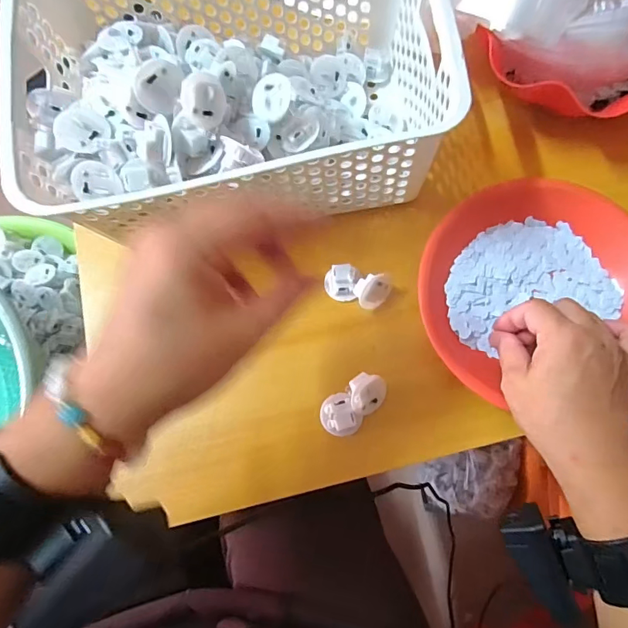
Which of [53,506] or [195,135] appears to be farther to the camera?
[195,135]

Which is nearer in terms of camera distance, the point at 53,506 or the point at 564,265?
the point at 53,506

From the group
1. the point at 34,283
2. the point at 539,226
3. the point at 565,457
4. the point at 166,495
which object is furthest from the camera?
the point at 34,283

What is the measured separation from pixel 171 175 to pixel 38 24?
0.170 m

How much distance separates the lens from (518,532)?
285 mm

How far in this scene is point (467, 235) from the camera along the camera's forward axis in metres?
0.377

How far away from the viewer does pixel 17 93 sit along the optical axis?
1.071 ft

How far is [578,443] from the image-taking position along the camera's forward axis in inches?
10.34

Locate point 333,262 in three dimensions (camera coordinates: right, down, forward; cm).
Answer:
(1.8, -4.3, 38.4)

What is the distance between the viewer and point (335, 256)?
385 millimetres

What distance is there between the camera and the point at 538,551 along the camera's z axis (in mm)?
280

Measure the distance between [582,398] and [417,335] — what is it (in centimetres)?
13.3

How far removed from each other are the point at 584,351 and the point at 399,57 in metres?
0.309

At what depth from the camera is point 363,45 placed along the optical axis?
44.1 centimetres

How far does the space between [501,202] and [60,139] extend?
0.328m

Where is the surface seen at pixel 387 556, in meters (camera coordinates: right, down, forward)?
(0.067, 0.218, 0.397)

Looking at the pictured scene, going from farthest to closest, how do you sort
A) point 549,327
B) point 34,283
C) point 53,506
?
1. point 34,283
2. point 549,327
3. point 53,506

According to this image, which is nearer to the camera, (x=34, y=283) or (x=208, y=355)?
(x=208, y=355)

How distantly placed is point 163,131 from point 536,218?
30.3cm

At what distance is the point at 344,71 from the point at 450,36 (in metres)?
0.125

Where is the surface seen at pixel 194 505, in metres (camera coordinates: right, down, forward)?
(-0.089, 0.145, 0.347)

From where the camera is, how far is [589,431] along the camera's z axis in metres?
0.263

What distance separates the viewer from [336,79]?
0.411m
